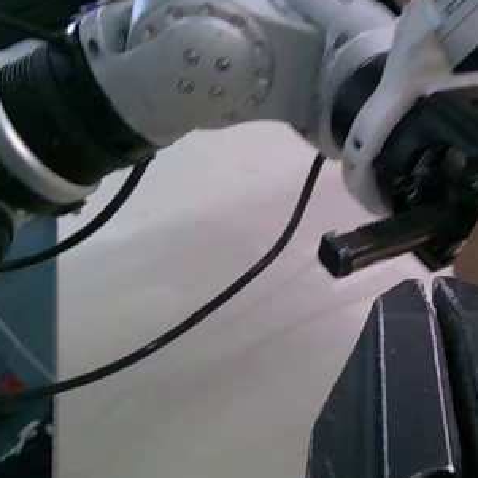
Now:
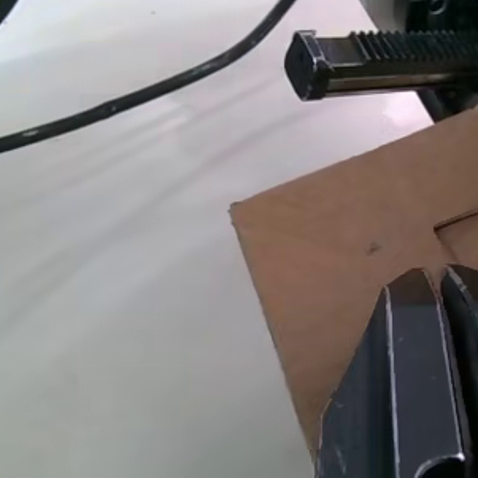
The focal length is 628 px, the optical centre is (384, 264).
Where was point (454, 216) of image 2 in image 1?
out of view
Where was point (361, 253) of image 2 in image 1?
hidden
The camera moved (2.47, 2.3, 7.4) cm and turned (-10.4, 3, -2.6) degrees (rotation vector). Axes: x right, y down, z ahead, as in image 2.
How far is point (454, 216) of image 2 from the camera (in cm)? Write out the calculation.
Same point in image 1: out of view, so can't triangulate
Depth by eye ≈ 11.2 cm
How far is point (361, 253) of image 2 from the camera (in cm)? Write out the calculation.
Same point in image 1: hidden, so can't triangulate
Depth by eye ≈ 11.1 cm
